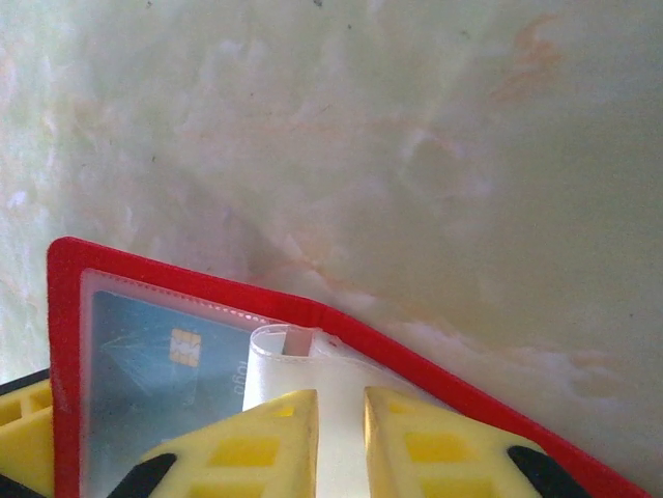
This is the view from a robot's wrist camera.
Q1. From this vantage point, how far off is pixel [170, 177]?
A. 135 millimetres B. 66 millimetres
A1. A. 135 millimetres

Q2. More than 100 millimetres between the camera and pixel [480, 273]?
A. Yes B. No
A2. B. No

Q3. Taking depth into account, what's the distance between pixel [64, 366] and pixel [170, 177]?
A. 67 millimetres B. 126 millimetres C. 36 millimetres
A3. A. 67 millimetres

Q4. Say which is more distant from the camera: pixel [58, 134] or pixel [247, 230].
A. pixel [247, 230] B. pixel [58, 134]
A4. B. pixel [58, 134]

Q5. what is distance of pixel [2, 363] to the camera
A. 84 millimetres B. 155 millimetres C. 285 millimetres D. 522 millimetres
A5. C. 285 millimetres

